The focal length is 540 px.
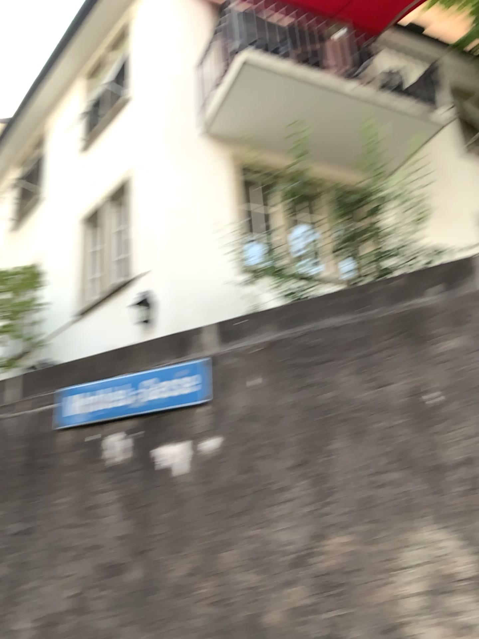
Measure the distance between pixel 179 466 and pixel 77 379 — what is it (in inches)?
31.0

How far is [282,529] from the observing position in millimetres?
2035

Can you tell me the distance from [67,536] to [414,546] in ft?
5.05

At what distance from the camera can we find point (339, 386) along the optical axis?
214 cm

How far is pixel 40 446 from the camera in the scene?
108 inches

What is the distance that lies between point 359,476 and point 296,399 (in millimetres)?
394

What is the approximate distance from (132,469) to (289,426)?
2.54ft

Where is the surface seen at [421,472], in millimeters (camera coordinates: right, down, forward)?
(641, 544, 1896)

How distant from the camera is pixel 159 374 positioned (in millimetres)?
2518

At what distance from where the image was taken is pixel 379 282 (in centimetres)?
224

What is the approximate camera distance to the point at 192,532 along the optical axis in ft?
7.20

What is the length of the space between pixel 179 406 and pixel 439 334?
1.15 meters

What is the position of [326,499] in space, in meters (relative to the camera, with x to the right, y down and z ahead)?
(0.32, 0.68, 2.00)

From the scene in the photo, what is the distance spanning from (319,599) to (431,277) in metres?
1.27

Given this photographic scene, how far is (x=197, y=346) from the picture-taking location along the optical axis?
8.22 feet

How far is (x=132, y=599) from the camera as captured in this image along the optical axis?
7.21 ft

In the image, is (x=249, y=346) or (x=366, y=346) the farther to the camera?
(x=249, y=346)

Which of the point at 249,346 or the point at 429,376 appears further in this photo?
the point at 249,346

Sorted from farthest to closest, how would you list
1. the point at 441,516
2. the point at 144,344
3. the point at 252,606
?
the point at 144,344
the point at 252,606
the point at 441,516

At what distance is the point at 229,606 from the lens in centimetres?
202

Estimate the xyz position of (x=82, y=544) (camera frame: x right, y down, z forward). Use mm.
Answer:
(-709, 1015, 2404)

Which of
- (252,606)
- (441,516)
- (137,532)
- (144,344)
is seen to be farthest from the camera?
(144,344)
